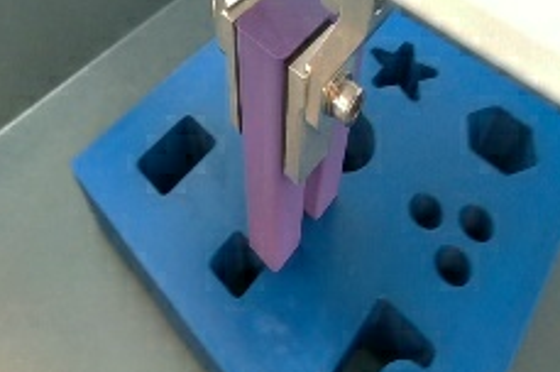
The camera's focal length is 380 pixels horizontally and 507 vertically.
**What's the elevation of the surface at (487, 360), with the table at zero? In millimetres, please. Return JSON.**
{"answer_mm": 49}

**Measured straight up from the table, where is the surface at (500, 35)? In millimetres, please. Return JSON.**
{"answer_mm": 180}

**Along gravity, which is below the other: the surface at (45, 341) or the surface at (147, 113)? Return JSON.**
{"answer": "surface at (45, 341)"}

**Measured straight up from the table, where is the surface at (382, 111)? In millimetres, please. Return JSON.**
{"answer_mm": 49}

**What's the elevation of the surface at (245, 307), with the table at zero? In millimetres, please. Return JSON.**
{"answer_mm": 49}

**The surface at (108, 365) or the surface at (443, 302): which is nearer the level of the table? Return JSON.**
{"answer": "surface at (108, 365)"}

